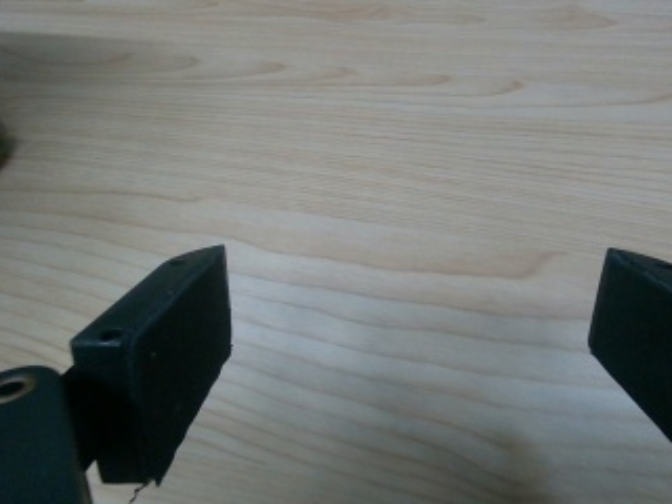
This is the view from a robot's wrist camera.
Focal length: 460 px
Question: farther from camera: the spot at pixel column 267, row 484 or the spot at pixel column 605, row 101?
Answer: the spot at pixel column 605, row 101

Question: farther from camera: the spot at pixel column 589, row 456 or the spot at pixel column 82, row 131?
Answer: the spot at pixel column 82, row 131

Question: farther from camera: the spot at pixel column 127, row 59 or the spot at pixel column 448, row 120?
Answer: the spot at pixel column 127, row 59

